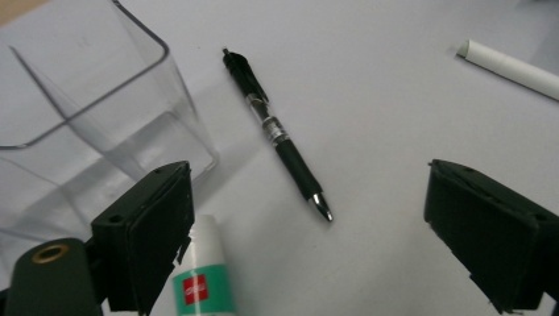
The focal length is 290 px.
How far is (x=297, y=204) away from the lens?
6.51 inches

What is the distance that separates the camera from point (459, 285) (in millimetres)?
143

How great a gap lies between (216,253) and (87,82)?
0.175 metres

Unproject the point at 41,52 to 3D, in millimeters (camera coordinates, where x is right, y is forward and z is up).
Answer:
(-196, 233, 87)

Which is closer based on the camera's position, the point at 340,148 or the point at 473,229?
the point at 473,229

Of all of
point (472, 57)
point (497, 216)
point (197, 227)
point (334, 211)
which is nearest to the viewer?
point (497, 216)

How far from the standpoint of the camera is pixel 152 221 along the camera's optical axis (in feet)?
0.229

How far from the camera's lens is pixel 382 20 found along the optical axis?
23.5cm

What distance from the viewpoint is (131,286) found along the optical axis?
6.3cm

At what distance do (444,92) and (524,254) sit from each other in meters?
0.165

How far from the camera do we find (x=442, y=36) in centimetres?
22.4

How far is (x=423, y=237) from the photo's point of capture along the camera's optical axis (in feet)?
0.505

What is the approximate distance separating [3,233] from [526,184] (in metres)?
0.305

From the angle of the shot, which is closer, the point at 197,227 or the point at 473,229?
the point at 473,229

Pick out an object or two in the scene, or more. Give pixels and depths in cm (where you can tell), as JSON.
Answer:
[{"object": "clear organizer", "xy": [99, 124]}, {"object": "black pen", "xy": [280, 134], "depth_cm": 17.6}, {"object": "green-labelled white tube", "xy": [201, 277], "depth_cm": 12.6}]

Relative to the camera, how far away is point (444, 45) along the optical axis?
0.719ft

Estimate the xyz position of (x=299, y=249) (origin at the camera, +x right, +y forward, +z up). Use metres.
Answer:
(0.011, 0.154, -0.049)

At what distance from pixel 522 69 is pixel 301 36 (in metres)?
0.159
